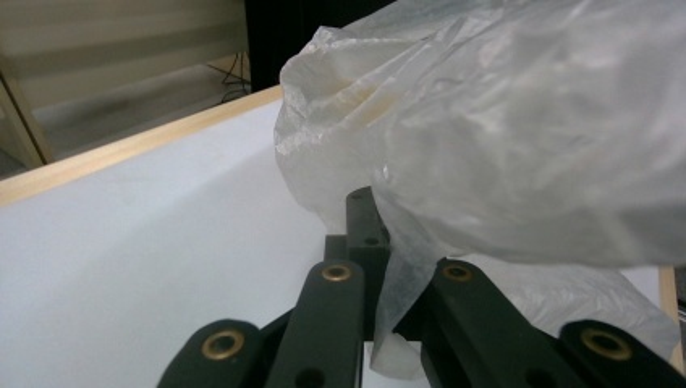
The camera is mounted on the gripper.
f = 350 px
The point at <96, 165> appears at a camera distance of 38.5cm.
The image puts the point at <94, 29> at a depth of 128.2cm.
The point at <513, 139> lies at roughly 11.9cm from the camera.
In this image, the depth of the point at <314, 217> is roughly 34.8cm.
